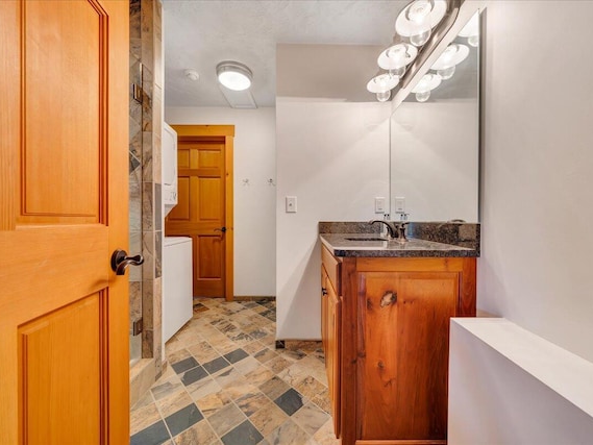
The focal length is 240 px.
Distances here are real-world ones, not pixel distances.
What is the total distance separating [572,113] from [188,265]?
8.24 feet

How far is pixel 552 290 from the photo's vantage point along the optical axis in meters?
0.66

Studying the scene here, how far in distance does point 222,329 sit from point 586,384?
2.24 meters

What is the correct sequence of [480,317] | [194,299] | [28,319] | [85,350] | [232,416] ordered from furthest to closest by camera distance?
[194,299] → [232,416] → [480,317] → [85,350] → [28,319]

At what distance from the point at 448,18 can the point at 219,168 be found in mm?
2587

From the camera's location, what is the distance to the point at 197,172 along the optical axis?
3082mm

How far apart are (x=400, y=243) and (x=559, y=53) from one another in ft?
2.97

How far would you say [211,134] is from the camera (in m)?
2.93

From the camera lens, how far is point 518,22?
0.78m

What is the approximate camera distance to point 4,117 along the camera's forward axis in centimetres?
44

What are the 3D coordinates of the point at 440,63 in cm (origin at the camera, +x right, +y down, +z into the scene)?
(74, -82, 121)

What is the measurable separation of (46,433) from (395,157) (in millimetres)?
1956

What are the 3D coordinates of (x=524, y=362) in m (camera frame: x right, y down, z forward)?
(0.57, 0.34, 0.58)

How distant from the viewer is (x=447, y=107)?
1184 millimetres

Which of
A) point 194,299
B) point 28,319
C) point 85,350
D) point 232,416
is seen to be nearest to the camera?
point 28,319

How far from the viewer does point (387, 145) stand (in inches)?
72.1

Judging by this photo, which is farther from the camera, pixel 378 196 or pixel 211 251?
pixel 211 251

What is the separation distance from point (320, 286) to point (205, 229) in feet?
6.02

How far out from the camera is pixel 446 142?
3.92ft

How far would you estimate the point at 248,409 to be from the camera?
1289mm

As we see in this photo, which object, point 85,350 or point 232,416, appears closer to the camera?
point 85,350

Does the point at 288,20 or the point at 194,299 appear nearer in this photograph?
the point at 288,20

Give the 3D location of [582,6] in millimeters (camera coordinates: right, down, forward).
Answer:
(724, -547, 584)
